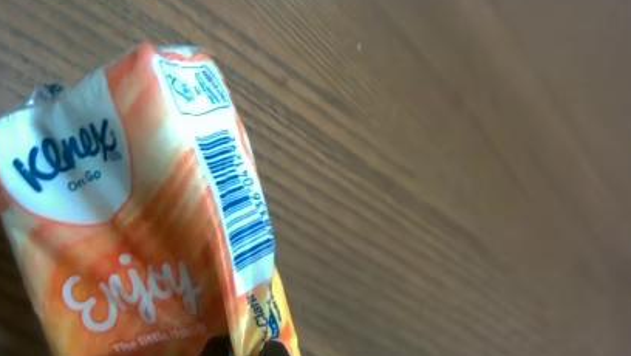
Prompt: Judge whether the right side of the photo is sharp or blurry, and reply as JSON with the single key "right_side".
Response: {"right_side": "blurry"}

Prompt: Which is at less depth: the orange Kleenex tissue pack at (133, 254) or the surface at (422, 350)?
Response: The orange Kleenex tissue pack at (133, 254)

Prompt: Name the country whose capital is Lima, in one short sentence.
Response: Lima is the capital of Peru.

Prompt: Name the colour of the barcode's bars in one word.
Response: Blue

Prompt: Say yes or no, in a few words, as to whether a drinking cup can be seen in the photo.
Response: No, no cup is visible.

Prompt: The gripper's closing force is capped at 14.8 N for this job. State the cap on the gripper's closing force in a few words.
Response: 14.8 N

